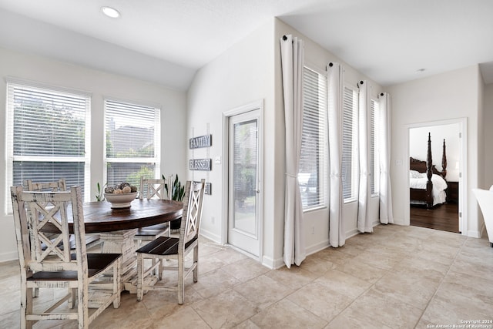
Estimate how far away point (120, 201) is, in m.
2.180
